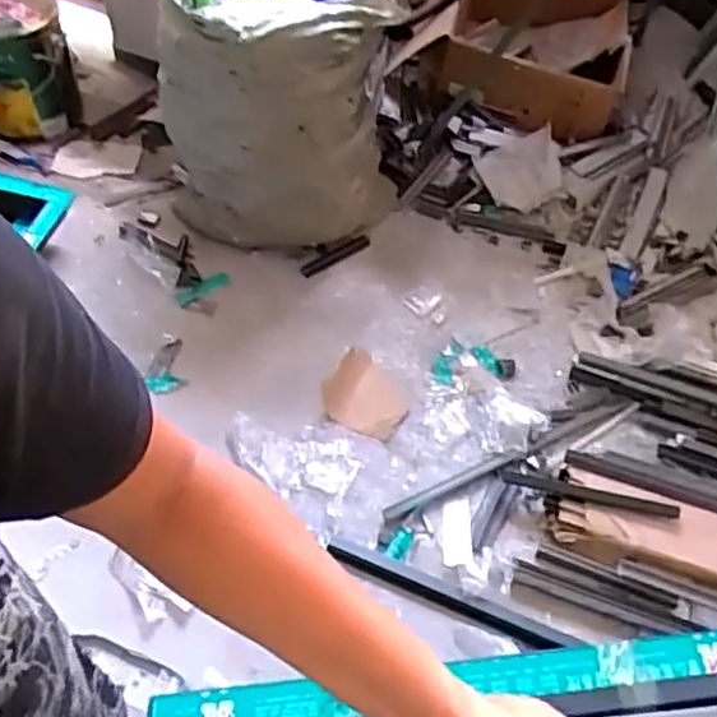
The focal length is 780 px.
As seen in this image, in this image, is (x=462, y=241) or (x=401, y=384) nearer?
(x=401, y=384)

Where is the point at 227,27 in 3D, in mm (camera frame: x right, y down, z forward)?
(-241, -610, 1419)

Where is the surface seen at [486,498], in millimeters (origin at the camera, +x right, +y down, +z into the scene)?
(266, 289, 1612)

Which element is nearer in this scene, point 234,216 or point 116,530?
point 116,530

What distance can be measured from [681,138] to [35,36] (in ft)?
5.85

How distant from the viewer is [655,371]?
69.15 inches

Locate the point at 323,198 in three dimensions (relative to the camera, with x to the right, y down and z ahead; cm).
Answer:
(-8.0, -36.5, 176.2)

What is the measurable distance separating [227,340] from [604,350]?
886mm

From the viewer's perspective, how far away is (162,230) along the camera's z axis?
2.00m

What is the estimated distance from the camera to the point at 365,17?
4.871 ft

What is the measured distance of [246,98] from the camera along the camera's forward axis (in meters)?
1.56

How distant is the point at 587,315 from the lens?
1.88 metres

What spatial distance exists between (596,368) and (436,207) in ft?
2.07

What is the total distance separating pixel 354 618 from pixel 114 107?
2.16 meters

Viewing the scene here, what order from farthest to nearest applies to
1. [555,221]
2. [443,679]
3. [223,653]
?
[555,221]
[223,653]
[443,679]

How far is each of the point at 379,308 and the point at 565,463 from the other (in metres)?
0.58

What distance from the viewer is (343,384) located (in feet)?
5.71

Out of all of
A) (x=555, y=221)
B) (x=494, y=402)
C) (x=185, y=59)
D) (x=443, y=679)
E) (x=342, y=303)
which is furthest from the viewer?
(x=555, y=221)

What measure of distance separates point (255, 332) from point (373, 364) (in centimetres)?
28.9

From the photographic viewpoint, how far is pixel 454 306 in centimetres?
194.6

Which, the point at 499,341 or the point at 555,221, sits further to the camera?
the point at 555,221

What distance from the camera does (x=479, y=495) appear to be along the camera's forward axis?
162.0cm

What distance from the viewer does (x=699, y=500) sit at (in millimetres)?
1568
